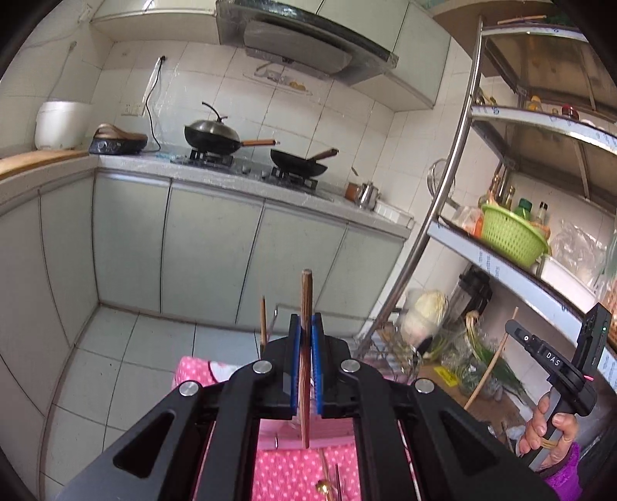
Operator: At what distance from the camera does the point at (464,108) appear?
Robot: 48.3 centimeters.
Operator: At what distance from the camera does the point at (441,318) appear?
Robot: 61.7 centimeters.
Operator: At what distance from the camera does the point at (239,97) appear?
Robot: 113.1 centimeters.
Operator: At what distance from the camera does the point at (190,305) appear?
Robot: 105.4 centimeters.
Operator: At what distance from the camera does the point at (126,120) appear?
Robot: 94.4 centimeters.
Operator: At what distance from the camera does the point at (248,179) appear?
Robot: 87.0 centimeters.
